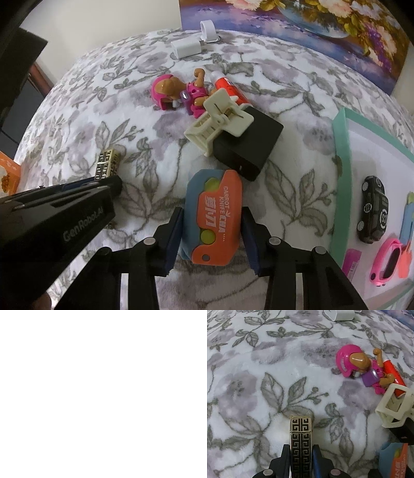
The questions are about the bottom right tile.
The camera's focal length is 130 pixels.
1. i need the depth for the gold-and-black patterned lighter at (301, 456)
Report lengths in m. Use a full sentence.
The gold-and-black patterned lighter at (301, 456) appears at a camera distance of 0.104 m.
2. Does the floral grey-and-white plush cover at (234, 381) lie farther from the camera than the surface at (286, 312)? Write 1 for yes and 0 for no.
0
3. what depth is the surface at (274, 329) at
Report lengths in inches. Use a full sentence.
The surface at (274, 329) has a depth from the camera of 7.4 in.
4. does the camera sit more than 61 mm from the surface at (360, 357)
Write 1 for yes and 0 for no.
1
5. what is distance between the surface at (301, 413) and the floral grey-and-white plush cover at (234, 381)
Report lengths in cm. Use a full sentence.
From the surface at (301, 413) to the floral grey-and-white plush cover at (234, 381) it is 9.8 cm.
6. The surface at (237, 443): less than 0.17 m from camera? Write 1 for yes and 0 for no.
1
